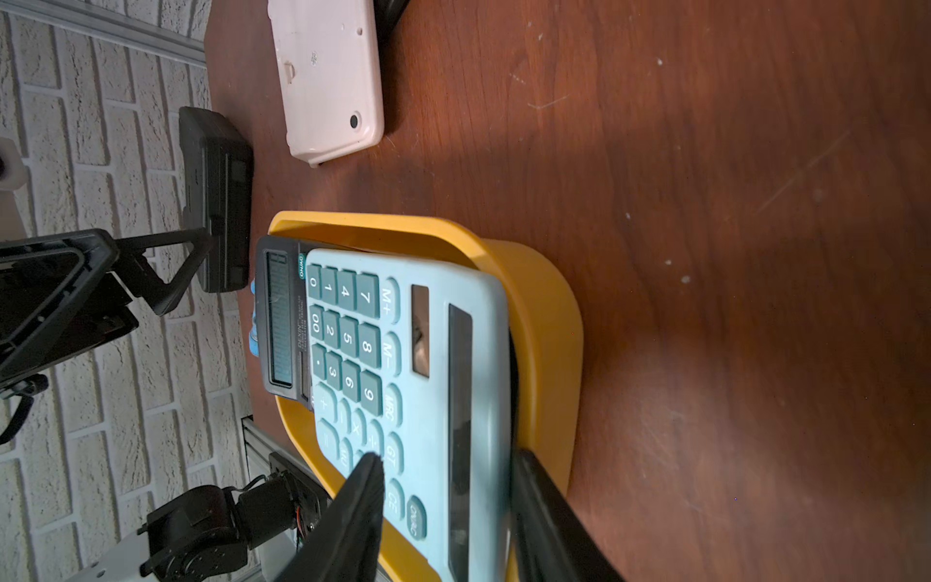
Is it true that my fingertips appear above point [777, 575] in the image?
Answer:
yes
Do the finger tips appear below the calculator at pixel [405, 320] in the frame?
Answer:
yes
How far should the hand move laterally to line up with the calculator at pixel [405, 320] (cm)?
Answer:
1.6 cm to the left
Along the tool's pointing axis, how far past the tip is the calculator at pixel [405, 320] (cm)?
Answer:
3.1 cm
